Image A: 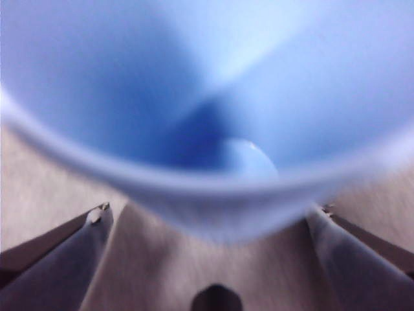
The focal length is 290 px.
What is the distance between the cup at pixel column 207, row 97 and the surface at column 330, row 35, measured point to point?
approximately 5.1 cm
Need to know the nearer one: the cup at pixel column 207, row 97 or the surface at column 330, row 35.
the surface at column 330, row 35
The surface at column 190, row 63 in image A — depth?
approximately 11.3 cm
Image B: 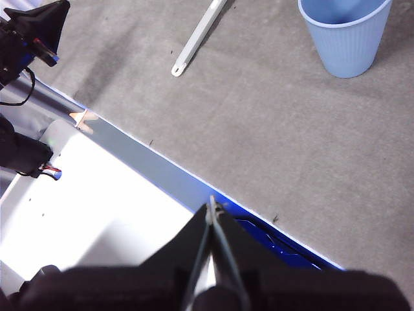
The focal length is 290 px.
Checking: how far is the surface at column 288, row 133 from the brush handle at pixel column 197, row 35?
approximately 21.7 cm
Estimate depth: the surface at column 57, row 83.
approximately 57.7 cm
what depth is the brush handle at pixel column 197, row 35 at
approximately 45.1 cm
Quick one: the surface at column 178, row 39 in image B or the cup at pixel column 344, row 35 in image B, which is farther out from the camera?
the surface at column 178, row 39 in image B
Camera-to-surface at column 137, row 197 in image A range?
approximately 11.3 cm
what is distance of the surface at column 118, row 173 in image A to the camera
approximately 10.4 cm
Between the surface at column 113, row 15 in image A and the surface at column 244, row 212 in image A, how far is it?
approximately 8.0 cm
